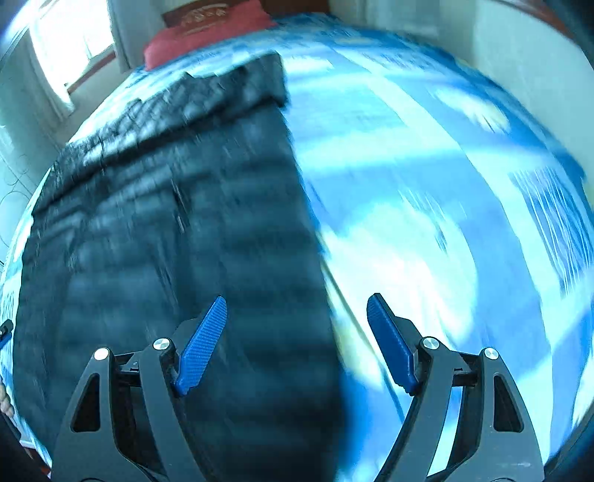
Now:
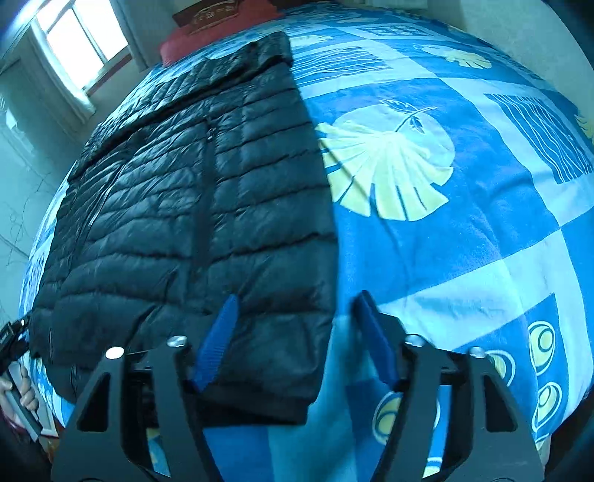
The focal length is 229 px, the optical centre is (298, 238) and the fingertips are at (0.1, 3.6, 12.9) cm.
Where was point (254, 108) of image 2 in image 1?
[236, 184]
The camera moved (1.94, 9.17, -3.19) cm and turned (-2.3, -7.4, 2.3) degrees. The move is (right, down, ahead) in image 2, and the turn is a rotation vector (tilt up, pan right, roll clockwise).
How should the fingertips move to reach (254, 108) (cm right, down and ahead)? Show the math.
Match in image 1: (236, 184)
Lens distortion: too large to triangulate
Depth ≈ 20.8 cm
Right of the camera ≈ -4.6 cm
Down from the camera ≈ -13.6 cm
Offset = (right, down, depth) - fingertips = (-4.6, -13.6, 20.8) - (0.1, 3.6, 12.9) = (-4.7, -17.2, 7.9) cm
Between the fingers? no
